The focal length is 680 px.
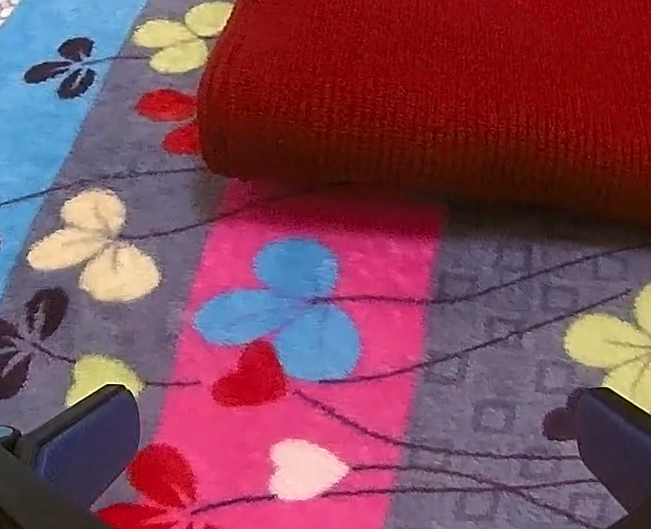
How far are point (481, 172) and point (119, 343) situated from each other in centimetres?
18.8

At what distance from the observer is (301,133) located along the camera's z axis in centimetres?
29.9

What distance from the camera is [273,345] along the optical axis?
1.013ft

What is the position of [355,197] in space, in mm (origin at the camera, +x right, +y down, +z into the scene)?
(15, -34, 340)

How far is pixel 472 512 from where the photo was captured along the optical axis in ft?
0.896

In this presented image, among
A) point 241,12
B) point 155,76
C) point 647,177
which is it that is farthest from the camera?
point 155,76

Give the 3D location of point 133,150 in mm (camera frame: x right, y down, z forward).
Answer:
(-106, -62, 357)

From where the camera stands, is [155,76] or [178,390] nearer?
[178,390]

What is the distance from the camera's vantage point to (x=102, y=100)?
376mm

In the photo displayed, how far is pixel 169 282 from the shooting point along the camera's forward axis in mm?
322

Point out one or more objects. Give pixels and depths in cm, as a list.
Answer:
- dark red knit garment (570, 50): 31.5 cm
- flowered striped bedspread (308, 312): 31.4 cm

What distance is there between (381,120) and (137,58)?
0.182 meters

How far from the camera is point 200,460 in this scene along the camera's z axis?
0.946 feet

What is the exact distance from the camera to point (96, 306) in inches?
12.46

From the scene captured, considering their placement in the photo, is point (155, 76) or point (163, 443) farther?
point (155, 76)

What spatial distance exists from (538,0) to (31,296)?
12.28 inches

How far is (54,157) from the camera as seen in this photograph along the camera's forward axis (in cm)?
35.8

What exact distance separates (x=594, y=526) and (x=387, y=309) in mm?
139
